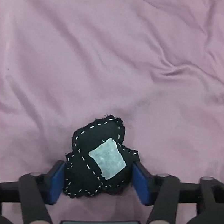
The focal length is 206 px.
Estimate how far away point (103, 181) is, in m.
0.131
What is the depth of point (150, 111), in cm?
17.8
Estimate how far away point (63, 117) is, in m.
0.165
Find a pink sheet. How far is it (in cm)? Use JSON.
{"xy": [74, 43], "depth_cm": 18.9}
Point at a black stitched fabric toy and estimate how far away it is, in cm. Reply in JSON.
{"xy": [99, 153], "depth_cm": 13.6}
